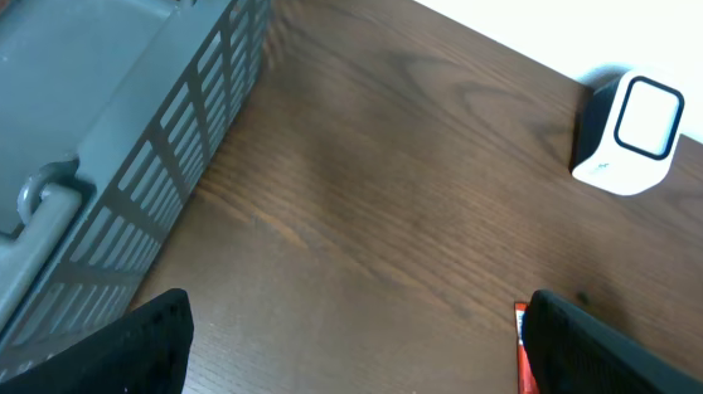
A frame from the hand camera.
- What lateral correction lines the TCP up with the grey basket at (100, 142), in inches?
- 3.9 inches to the left
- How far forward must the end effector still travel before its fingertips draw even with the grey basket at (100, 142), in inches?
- 2.9 inches
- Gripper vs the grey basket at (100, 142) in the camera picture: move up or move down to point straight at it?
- Up
